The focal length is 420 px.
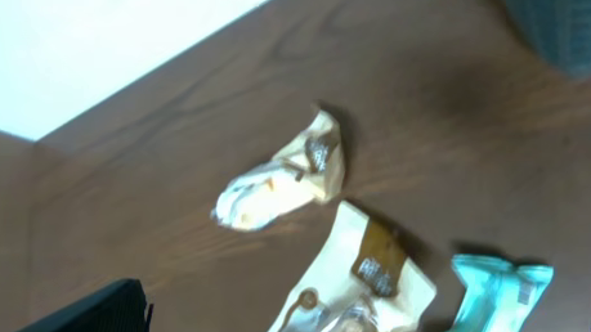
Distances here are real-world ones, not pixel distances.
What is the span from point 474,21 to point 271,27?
0.287 m

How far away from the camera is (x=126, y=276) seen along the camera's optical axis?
62.3cm

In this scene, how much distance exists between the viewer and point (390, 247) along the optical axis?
40.5 centimetres

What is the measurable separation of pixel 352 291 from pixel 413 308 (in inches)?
3.47

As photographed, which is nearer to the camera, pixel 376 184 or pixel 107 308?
pixel 107 308

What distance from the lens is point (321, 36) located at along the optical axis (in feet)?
1.833

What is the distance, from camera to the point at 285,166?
47.0 centimetres

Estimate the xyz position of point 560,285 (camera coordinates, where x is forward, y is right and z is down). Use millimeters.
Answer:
(348, 236, 107)

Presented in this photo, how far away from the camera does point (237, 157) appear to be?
1.892ft

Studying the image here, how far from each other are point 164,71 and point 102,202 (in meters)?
0.229

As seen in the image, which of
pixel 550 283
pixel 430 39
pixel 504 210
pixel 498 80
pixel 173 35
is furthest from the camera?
pixel 173 35

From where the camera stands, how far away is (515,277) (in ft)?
1.113

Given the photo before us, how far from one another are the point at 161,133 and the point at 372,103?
343 mm

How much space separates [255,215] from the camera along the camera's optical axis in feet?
1.656

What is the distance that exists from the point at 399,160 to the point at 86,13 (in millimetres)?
470

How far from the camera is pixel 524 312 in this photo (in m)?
0.328

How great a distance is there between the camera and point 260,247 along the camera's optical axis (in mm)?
520

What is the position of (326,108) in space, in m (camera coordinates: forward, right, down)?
(0.523, 0.040, -0.072)

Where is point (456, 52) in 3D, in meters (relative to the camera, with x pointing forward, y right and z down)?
(0.454, 0.183, -0.130)

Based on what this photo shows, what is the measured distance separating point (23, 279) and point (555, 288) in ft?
2.539

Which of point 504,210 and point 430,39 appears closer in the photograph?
point 504,210

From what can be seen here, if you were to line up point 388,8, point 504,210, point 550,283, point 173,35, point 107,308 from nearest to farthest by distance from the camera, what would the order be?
point 107,308 < point 550,283 < point 504,210 < point 388,8 < point 173,35

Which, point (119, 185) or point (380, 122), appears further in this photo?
point (119, 185)
